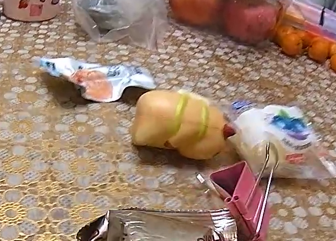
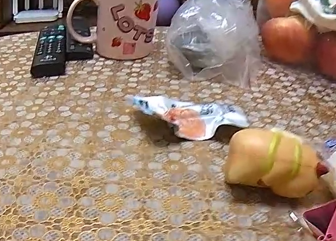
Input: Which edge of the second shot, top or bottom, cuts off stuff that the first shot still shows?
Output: bottom
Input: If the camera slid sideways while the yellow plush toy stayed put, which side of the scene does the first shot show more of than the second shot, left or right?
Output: right
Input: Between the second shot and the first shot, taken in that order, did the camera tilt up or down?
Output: down
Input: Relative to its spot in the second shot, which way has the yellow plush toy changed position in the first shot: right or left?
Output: left
